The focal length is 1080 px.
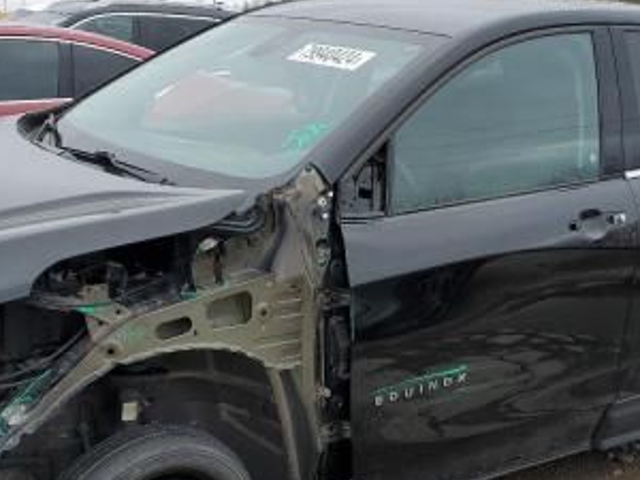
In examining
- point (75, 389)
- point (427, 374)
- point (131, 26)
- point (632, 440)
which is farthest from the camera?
point (131, 26)

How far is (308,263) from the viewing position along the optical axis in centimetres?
298

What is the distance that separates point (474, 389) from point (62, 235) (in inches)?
54.7

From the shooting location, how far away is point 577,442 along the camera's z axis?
3.75m

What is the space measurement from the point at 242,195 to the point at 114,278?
0.41 m

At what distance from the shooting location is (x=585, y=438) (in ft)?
12.4

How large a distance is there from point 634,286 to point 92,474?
195 cm

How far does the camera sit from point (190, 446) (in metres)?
2.85

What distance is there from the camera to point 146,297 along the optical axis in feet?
9.27

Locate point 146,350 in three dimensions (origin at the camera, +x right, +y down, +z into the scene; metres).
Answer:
(-0.45, 0.29, 2.78)

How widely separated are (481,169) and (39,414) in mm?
1521

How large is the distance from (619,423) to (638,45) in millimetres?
1323

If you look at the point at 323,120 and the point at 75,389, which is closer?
the point at 75,389

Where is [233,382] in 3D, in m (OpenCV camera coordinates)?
(-0.24, 0.40, 3.03)

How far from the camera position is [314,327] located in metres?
3.01

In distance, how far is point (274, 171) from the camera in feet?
10.1

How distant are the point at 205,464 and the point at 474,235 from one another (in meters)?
1.05

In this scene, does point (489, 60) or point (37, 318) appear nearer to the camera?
point (37, 318)

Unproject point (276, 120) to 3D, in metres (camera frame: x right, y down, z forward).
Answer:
(-0.14, -0.37, 3.40)

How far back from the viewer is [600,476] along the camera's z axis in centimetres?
430

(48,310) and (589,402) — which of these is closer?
(48,310)

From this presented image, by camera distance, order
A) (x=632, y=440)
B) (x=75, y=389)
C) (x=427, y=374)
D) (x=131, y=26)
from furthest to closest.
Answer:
(x=131, y=26), (x=632, y=440), (x=427, y=374), (x=75, y=389)

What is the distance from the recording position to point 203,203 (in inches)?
112
